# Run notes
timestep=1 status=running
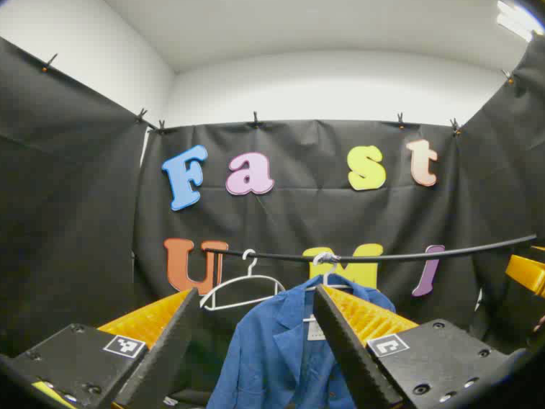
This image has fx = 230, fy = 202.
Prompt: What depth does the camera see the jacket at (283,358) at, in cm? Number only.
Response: 37.5

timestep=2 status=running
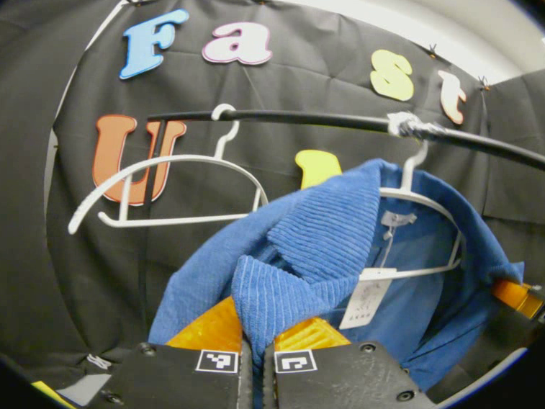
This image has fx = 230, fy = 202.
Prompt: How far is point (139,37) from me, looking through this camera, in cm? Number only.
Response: 46.0

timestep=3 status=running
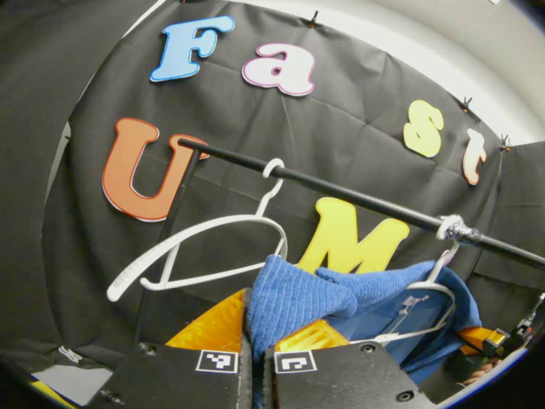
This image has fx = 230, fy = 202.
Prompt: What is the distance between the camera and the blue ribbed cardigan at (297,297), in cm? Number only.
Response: 11.3

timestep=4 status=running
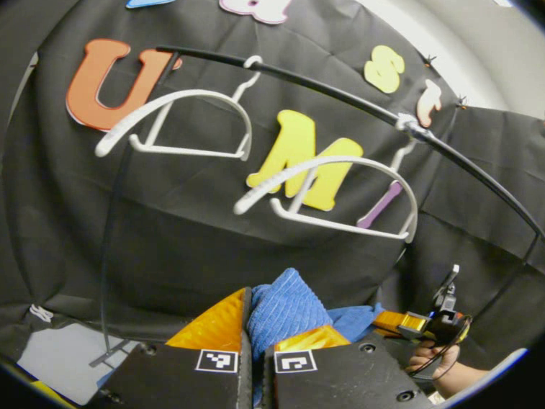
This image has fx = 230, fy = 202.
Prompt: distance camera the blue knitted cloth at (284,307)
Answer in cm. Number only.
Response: 10.5

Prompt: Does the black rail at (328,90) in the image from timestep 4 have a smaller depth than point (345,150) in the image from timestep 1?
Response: Yes

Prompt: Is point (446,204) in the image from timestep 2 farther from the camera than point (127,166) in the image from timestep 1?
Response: No

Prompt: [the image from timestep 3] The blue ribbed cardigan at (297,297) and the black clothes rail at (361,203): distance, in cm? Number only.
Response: 15.6

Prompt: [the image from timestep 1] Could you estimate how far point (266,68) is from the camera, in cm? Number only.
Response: 179.0

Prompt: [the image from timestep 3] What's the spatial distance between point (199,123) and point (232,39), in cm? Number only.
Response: 34.1

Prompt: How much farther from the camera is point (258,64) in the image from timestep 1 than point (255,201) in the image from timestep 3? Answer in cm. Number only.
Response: 125.7

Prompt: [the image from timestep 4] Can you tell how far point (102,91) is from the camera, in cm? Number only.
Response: 39.5

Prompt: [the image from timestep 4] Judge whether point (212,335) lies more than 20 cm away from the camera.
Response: No

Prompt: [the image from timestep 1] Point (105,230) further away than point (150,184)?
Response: No

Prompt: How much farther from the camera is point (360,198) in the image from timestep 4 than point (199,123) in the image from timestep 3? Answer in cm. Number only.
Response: 26.1

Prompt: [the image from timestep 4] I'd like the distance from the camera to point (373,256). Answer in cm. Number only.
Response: 93.6

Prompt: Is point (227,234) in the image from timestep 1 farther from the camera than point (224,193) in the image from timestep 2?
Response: Yes

